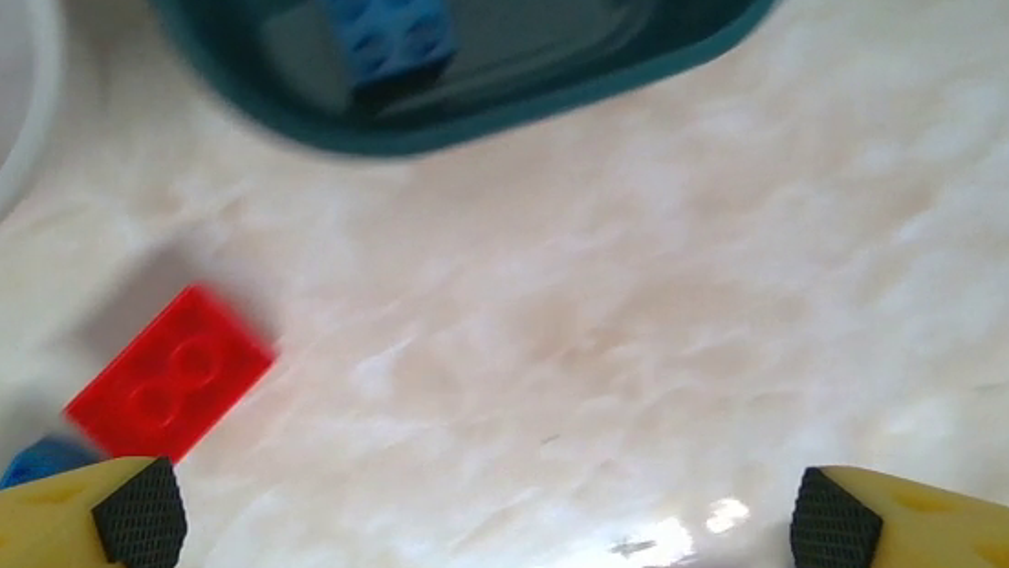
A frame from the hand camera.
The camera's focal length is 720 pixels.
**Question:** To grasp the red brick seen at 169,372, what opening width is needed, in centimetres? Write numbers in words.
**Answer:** Three centimetres.

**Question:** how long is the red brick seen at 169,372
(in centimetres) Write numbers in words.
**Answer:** Five centimetres.

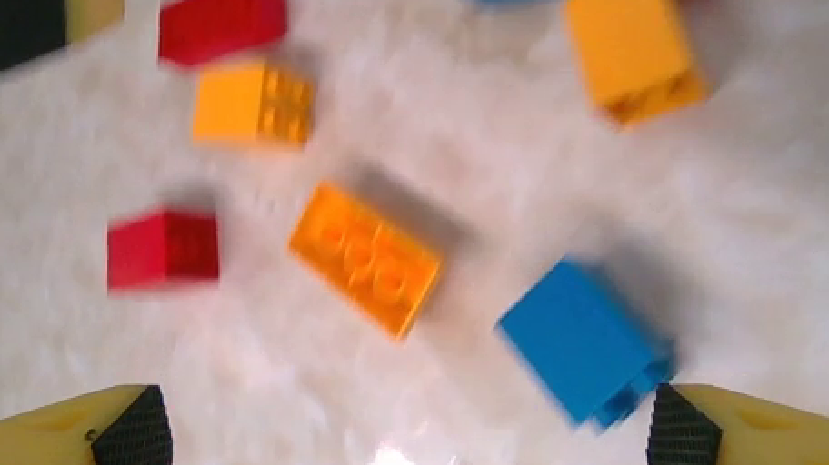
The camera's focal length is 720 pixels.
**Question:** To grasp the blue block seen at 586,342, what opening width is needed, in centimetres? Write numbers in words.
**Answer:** Four centimetres.

